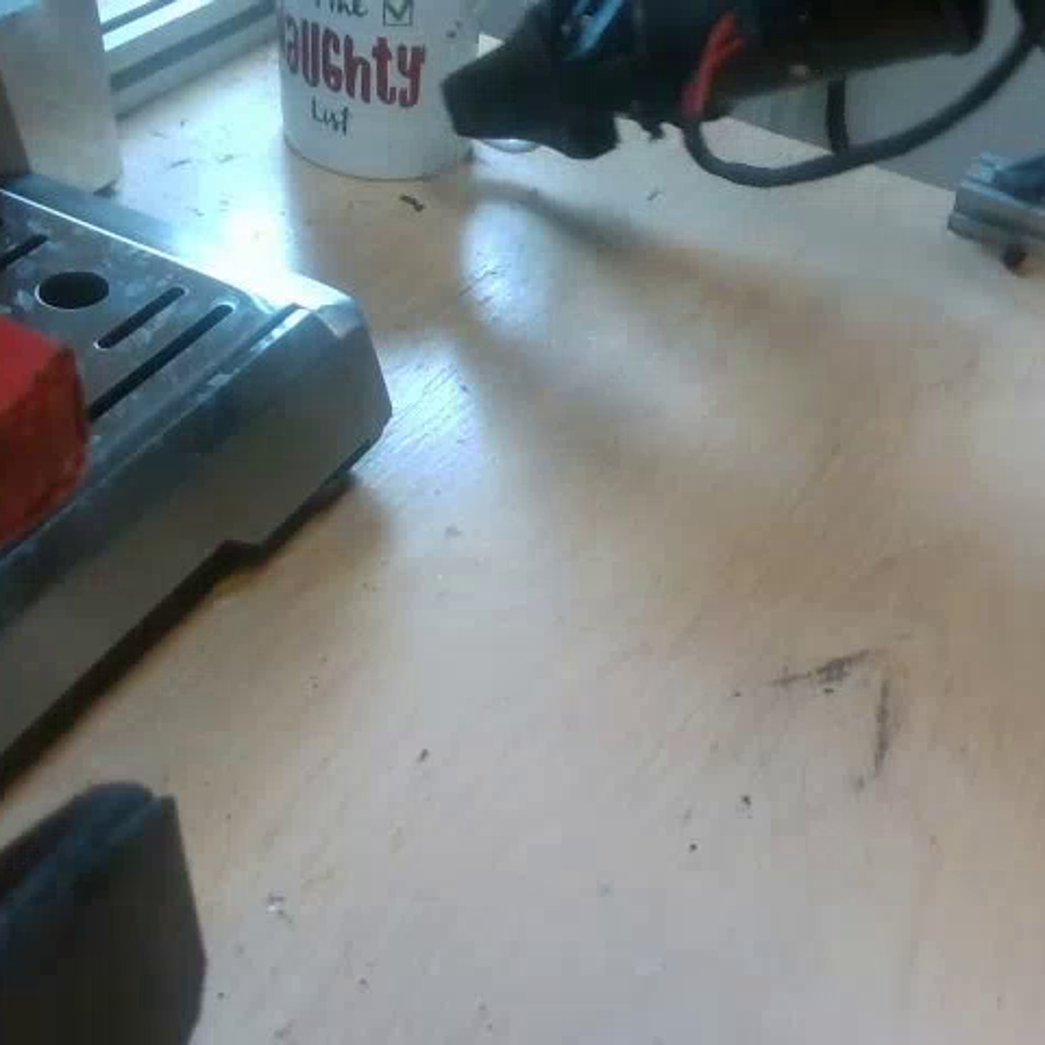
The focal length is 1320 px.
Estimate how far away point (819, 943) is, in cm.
31.3
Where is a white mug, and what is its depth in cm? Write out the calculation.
Position in the image: (366, 64)
Edges: (281, 89), (438, 89)
Size in pixels = 438 - 281 = 157 px
Physical size ~ 6.4 cm
Depth = focal length * physical size / size in pixels = 1320 * 6.4 / 157 = 53.8 cm
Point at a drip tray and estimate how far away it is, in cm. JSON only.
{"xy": [236, 397], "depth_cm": 34.6}
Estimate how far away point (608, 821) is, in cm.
33.0
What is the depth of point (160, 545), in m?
0.33
